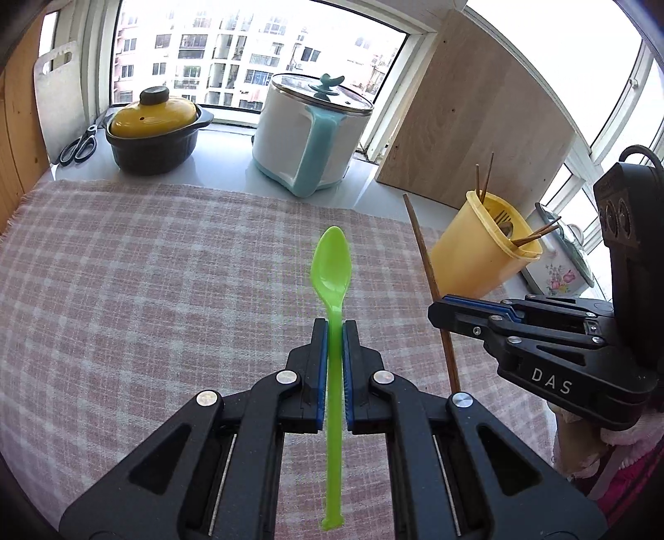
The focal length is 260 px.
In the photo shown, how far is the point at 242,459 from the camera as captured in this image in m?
0.04

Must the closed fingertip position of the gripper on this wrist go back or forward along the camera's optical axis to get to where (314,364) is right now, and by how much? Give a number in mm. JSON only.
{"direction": "back", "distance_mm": 44}

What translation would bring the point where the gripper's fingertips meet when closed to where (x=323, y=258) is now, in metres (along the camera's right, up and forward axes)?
(-0.005, 0.037, 0.005)

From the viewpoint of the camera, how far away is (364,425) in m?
0.07

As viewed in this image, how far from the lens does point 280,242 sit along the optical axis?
31.0 centimetres

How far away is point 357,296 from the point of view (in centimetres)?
30.3

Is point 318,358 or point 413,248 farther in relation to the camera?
point 413,248

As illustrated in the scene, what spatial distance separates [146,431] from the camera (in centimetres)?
13.5

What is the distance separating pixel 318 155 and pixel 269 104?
0.12m

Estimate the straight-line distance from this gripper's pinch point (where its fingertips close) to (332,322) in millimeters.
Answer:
13

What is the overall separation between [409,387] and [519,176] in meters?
0.71

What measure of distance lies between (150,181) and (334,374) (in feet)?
1.22

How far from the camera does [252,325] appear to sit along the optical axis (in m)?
0.24

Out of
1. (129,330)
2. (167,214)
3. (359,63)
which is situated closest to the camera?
(129,330)

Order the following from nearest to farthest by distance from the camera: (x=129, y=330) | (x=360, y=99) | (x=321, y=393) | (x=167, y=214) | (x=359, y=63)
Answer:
(x=321, y=393) < (x=129, y=330) < (x=167, y=214) < (x=360, y=99) < (x=359, y=63)

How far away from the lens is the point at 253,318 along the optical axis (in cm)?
24.1

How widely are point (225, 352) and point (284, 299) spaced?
0.09 metres

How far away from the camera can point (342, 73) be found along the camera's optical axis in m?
0.44

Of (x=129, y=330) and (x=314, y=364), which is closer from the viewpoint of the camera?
(x=314, y=364)

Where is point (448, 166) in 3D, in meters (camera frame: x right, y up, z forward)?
(0.253, 0.209, 0.490)

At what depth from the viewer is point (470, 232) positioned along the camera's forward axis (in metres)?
0.29

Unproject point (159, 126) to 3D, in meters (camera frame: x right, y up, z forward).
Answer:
(-0.235, 0.184, 0.251)

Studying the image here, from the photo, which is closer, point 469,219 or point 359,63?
point 469,219

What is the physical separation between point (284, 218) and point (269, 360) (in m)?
0.19

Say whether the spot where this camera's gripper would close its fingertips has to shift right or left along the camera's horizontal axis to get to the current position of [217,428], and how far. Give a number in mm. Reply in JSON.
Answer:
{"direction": "left", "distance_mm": 33}

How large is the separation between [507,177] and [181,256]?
70.9cm

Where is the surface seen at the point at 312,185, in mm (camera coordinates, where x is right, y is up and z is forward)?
(-27, 104, 331)
